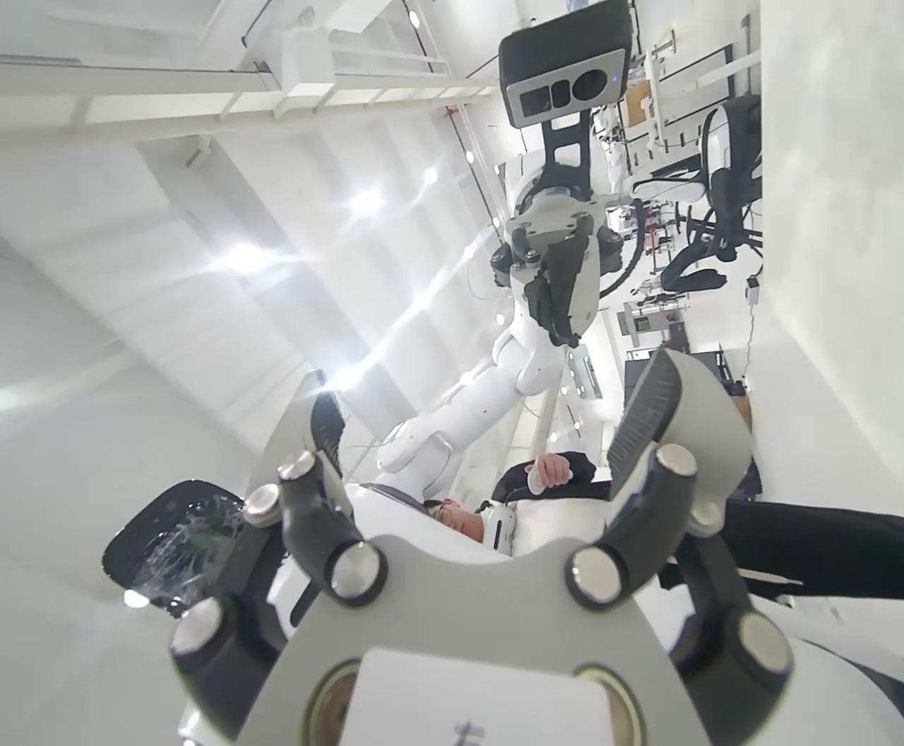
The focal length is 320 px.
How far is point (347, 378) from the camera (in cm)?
491.5
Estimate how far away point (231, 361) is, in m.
4.10
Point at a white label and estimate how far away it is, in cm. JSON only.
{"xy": [409, 698], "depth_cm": 4.5}
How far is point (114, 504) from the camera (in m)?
3.36
